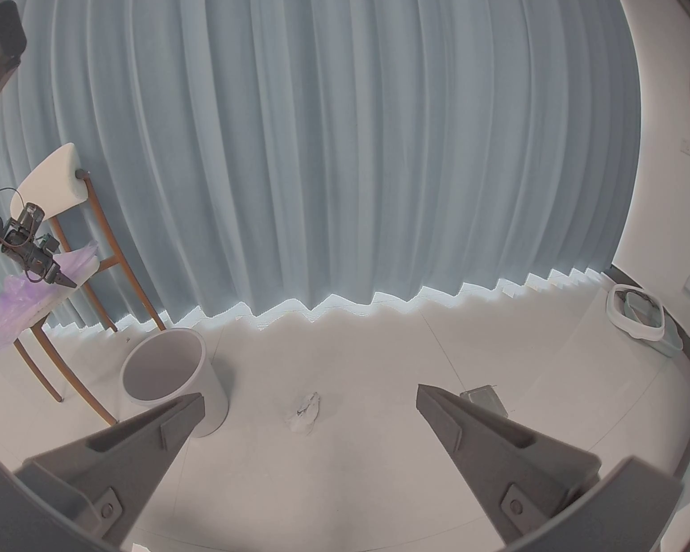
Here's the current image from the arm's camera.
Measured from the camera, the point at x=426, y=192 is 0.746 meters away.
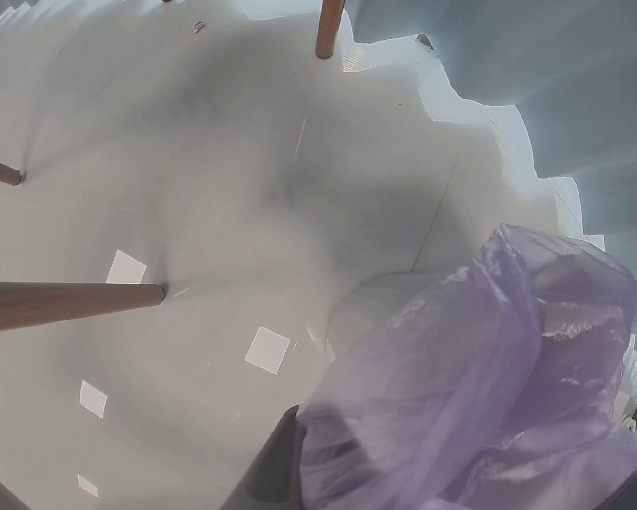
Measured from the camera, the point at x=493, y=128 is 0.369 meters away.
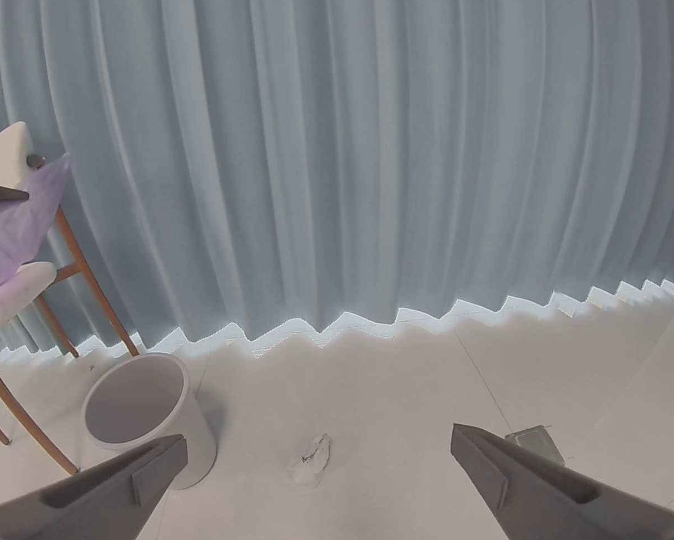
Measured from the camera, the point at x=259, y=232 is 0.792 meters away.
